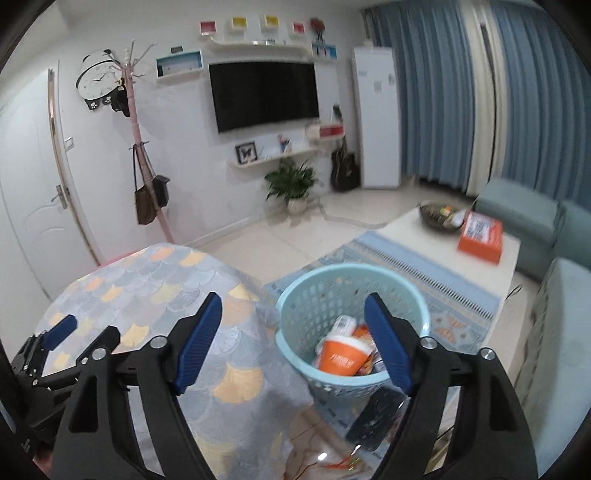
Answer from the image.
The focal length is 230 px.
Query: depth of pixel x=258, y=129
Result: 186.6 cm, roughly.
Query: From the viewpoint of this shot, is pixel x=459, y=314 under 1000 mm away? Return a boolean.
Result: true
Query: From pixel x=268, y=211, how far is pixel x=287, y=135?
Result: Close to 78.2 cm.
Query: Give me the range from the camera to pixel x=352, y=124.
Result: 248.7 cm, roughly.
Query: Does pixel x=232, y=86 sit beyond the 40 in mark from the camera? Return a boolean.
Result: true
